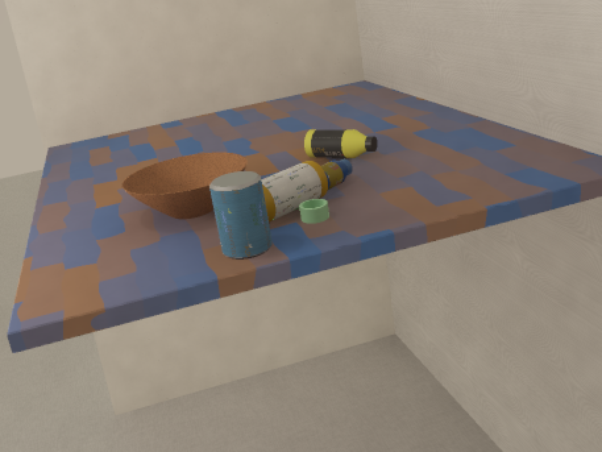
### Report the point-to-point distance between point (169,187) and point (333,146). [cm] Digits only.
33

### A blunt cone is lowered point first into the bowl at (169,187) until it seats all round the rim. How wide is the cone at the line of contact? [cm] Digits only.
22

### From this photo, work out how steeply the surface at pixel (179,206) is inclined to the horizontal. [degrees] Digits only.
45

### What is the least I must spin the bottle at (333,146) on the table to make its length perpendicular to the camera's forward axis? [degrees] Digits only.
29

